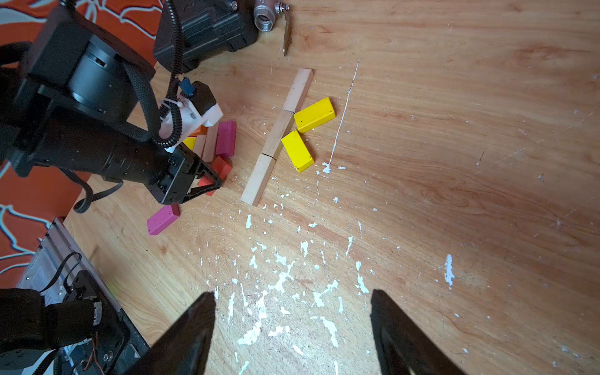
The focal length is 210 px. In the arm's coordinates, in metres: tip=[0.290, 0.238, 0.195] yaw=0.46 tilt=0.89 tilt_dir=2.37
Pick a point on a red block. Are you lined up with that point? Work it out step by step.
Red block: at (219, 166)
Where the gripper would land if lowered straight down: (351, 281)
Offset right in the picture ≈ -0.205 m
Offset up in the picture ≈ 0.166 m
Picture right, in the arm's axes = (cos(yaw), sin(yaw)) = (cos(0.46), sin(0.46)) = (0.896, 0.444)
Picture up, in the arm's axes = (-sin(yaw), cos(yaw)) = (-0.444, 0.896)
Move = offset right × picture right + offset up × picture up = -0.205 × (0.896, 0.444) + 0.166 × (-0.444, 0.896) = (-0.257, 0.058) m
Goal = tip + move = (0.290, 0.238) + (-0.257, 0.058) = (0.033, 0.296) m
Length of the move = √((-0.257)² + 0.058²) = 0.263 m
Lined up (within 0.02 m)? 0.263 ≥ 0.02, so no
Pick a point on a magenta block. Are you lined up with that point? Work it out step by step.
Magenta block: at (228, 128)
Where the gripper would land if lowered straight down: (351, 281)
Offset right in the picture ≈ -0.195 m
Offset up in the picture ≈ 0.234 m
Picture right, in the arm's axes = (cos(yaw), sin(yaw)) = (cos(0.46), sin(0.46)) = (0.896, 0.444)
Picture up, in the arm's axes = (-sin(yaw), cos(yaw)) = (-0.444, 0.896)
Move = offset right × picture right + offset up × picture up = -0.195 × (0.896, 0.444) + 0.234 × (-0.444, 0.896) = (-0.279, 0.123) m
Goal = tip + move = (0.290, 0.238) + (-0.279, 0.123) = (0.011, 0.361) m
Length of the move = √((-0.279)² + 0.123²) = 0.305 m
Lined up (within 0.02 m)? 0.305 ≥ 0.02, so no
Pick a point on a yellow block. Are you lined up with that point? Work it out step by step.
Yellow block: at (313, 116)
Where the gripper would land if lowered straight down: (351, 281)
Offset right in the picture ≈ -0.035 m
Offset up in the picture ≈ 0.215 m
Picture right, in the arm's axes = (cos(yaw), sin(yaw)) = (cos(0.46), sin(0.46)) = (0.896, 0.444)
Picture up, in the arm's axes = (-sin(yaw), cos(yaw)) = (-0.444, 0.896)
Move = offset right × picture right + offset up × picture up = -0.035 × (0.896, 0.444) + 0.215 × (-0.444, 0.896) = (-0.127, 0.177) m
Goal = tip + move = (0.290, 0.238) + (-0.127, 0.177) = (0.163, 0.415) m
Length of the move = √((-0.127)² + 0.177²) = 0.218 m
Lined up (within 0.02 m)? 0.218 ≥ 0.02, so no
